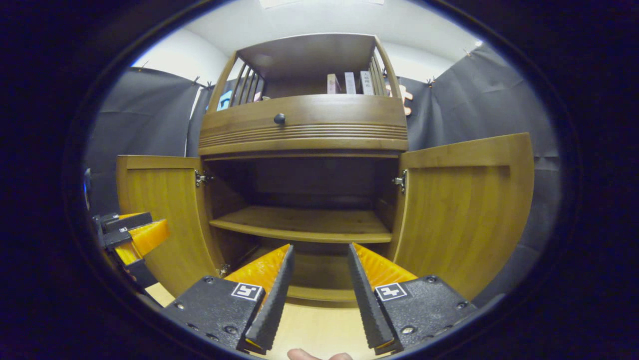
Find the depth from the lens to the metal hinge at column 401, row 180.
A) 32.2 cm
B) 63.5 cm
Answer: A
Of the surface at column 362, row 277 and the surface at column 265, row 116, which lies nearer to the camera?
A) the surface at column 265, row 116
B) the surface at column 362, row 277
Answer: B
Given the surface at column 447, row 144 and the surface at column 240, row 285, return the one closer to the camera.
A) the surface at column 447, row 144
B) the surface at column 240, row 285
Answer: B
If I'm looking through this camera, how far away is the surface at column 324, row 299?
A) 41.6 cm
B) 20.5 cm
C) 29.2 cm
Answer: A
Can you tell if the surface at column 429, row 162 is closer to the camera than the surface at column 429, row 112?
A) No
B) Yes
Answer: B
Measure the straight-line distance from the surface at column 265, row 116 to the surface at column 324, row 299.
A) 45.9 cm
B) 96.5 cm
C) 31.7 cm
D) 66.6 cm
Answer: D
